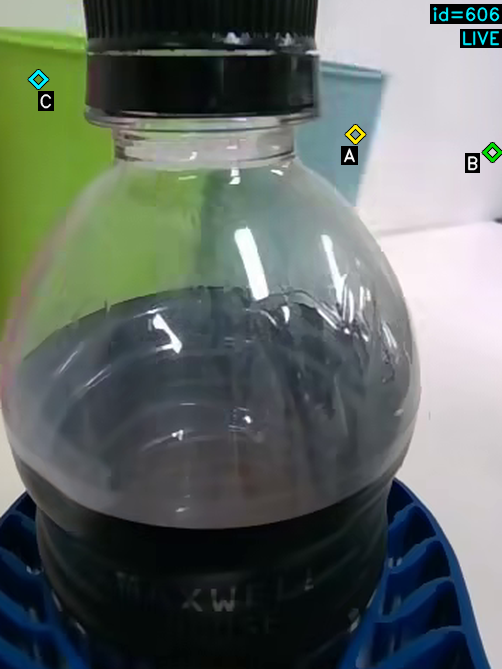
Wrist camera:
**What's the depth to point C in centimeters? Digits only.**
27.5

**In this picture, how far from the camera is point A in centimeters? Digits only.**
42.4

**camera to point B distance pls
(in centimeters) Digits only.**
80.9

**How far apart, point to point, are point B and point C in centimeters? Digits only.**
72.0

